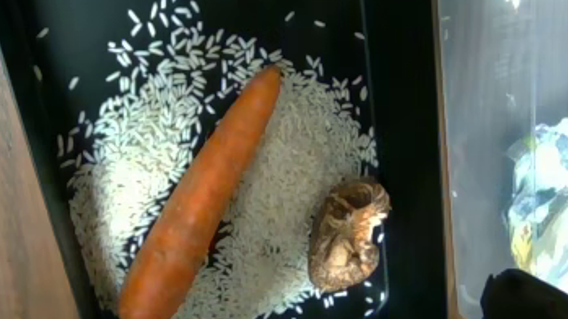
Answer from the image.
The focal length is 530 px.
Which half, top or bottom, does the carrot occupy after the frame is given a three-quarter turn clockwise?
=> Bottom
If you guide a person facing the camera toward the carrot by clock directions, with 12 straight ahead, is it closer to 9 o'clock or 3 o'clock?
=> 3 o'clock
